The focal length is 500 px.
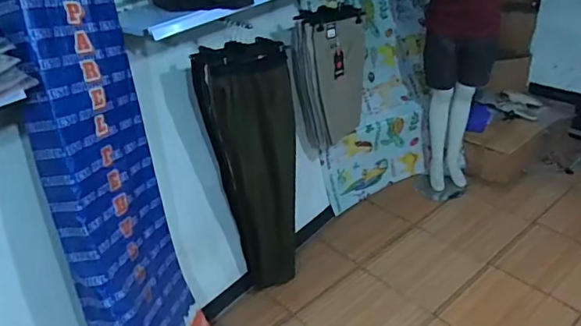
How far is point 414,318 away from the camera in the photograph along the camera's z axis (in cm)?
190.5

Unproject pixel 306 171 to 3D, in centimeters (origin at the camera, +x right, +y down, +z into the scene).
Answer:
(7.5, 3.9, 233.6)

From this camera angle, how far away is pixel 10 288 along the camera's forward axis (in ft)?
5.115

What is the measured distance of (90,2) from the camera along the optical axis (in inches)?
54.15

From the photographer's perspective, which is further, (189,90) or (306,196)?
(306,196)

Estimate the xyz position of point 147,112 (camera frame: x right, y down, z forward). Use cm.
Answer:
(-52.7, -18.5, 182.9)

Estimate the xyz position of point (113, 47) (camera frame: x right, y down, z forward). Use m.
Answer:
(-0.518, -0.340, 1.455)

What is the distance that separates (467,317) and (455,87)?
3.503 feet

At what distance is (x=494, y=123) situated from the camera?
2.688m

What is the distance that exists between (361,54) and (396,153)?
670mm

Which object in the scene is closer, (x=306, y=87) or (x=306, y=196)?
(x=306, y=87)

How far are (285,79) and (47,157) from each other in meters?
0.830

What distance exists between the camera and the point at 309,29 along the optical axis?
6.260 ft

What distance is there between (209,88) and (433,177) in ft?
4.979

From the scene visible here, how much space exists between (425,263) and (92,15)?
162.8cm

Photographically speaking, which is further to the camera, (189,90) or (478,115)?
(478,115)

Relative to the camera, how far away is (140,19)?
5.637 ft

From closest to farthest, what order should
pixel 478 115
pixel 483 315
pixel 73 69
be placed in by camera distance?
pixel 73 69, pixel 483 315, pixel 478 115

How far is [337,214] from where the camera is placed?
2520 millimetres

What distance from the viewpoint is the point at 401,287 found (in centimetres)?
207.7

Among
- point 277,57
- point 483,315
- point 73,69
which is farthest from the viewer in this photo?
point 483,315

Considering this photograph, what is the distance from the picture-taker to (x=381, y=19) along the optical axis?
2600 millimetres

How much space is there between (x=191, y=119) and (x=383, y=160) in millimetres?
1152
